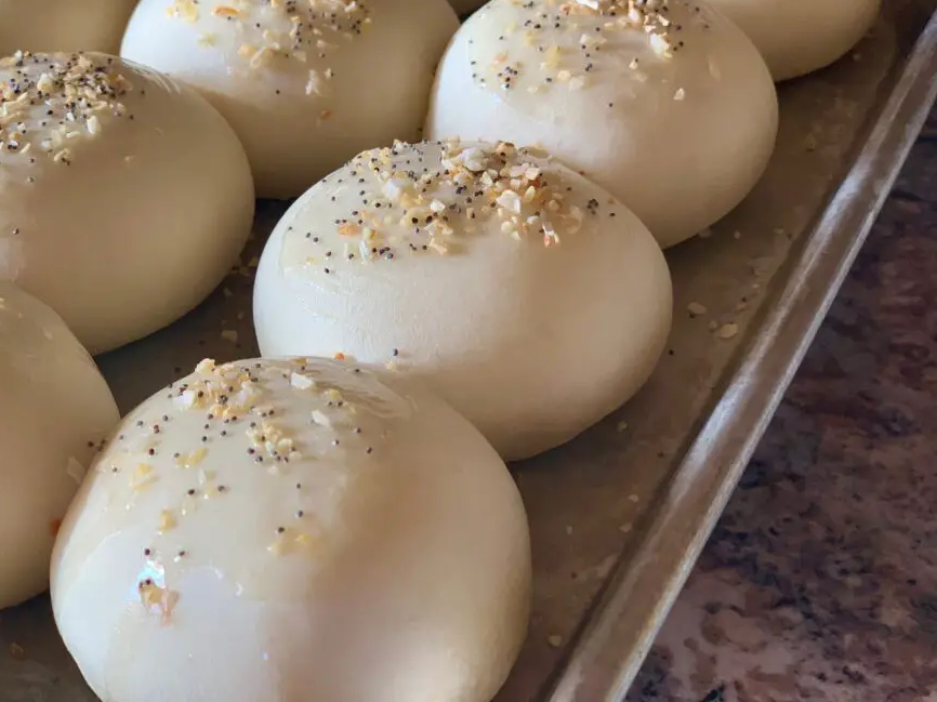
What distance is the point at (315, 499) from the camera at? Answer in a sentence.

From the viewpoint of this photo, the point at (315, 499) is 34.4 centimetres away.

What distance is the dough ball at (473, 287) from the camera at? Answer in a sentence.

From the viewpoint of this photo, the dough ball at (473, 287) is 39.5 centimetres away.

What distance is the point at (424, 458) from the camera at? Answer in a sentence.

From the viewpoint of this photo, the point at (424, 458) is 35.6 centimetres away.

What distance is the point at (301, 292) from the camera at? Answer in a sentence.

From the viewpoint of this photo, the point at (301, 292) is 40.9 centimetres away.

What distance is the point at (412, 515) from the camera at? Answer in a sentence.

From the viewpoint of this photo, the point at (412, 515) is 34.7 centimetres away.

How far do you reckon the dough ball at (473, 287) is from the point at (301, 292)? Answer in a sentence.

The vector from the dough ball at (473, 287) to the point at (301, 292) has a length of 4.3 centimetres.

